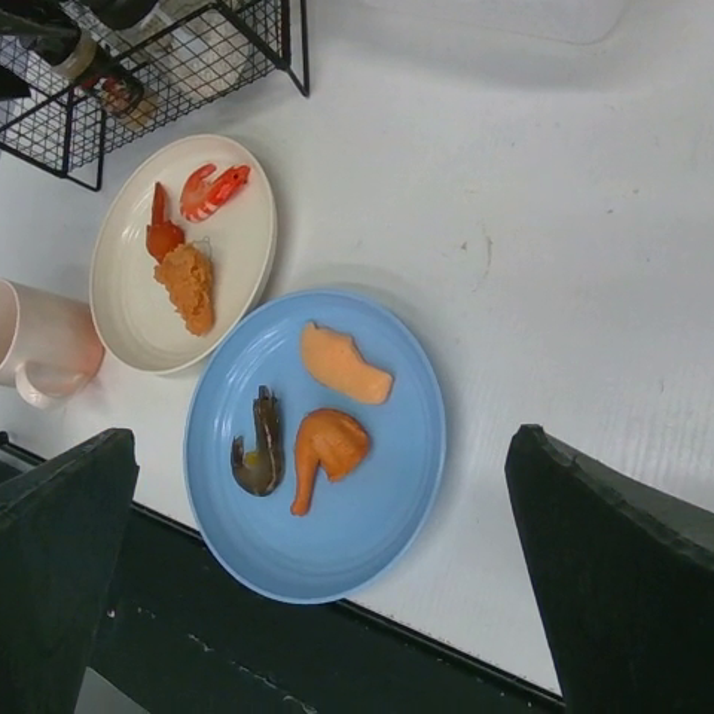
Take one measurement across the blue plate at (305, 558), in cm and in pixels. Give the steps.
Real span ≈ 19.9 cm
Edge pixels: (315, 290), (315, 603)
Span in pixels = 603 − 290 = 313 px
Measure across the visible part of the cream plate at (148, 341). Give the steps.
Real span ≈ 19.7 cm
Edge pixels: (114, 356), (250, 153)
Span in pixels = √((250 − 114)² + (356 − 153)²) = 244 px
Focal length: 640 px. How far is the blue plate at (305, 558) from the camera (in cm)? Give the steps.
Depth = focal length × real span / span in pixels = 640 × 19.9 / 313 = 40.7 cm
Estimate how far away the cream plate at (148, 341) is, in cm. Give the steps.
Depth = focal length × real span / span in pixels = 640 × 19.7 / 244 = 51.7 cm
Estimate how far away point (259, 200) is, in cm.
49.5
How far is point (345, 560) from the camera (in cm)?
39.9
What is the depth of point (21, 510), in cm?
9.4
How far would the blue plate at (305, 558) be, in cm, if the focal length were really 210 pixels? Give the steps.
Depth = focal length × real span / span in pixels = 210 × 19.9 / 313 = 13.4 cm
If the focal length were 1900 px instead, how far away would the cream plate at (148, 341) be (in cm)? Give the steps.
Depth = focal length × real span / span in pixels = 1900 × 19.7 / 244 = 153.4 cm
